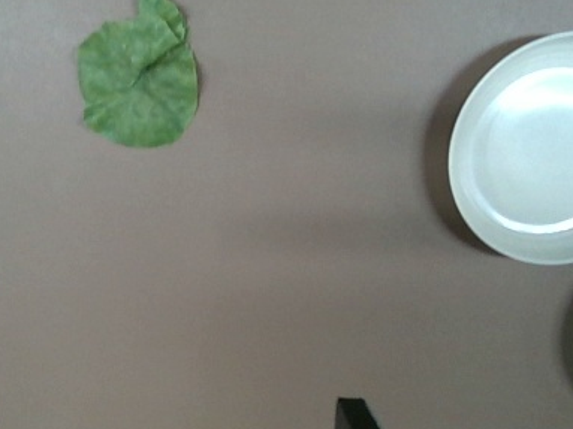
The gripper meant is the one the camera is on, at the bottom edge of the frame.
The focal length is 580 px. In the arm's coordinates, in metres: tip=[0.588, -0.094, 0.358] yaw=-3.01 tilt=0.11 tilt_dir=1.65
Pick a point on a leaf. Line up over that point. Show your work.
Leaf: at (135, 62)
Spot straight below the gripper: (193, 195)
Gap right in the picture ≈ -0.045 m
Gap up in the picture ≈ 0.117 m
Picture right, in the arm's axes = (cos(yaw), sin(yaw)) = (cos(-3.01), sin(-3.01)) = (-0.991, -0.131)
Picture up, in the arm's axes = (-sin(yaw), cos(yaw)) = (0.131, -0.991)
Move = gap right · picture right + gap up · picture up = -0.045 · (-0.991, -0.131) + 0.117 · (0.131, -0.991) = (0.060, -0.110) m
Goal = tip + move = (0.588, -0.094) + (0.060, -0.110) = (0.648, -0.204) m
Distance to move = √(0.060² + (-0.110)²) = 0.125 m
Lined up to begin with (within 0.02 m)? 0.125 ≥ 0.02, so no
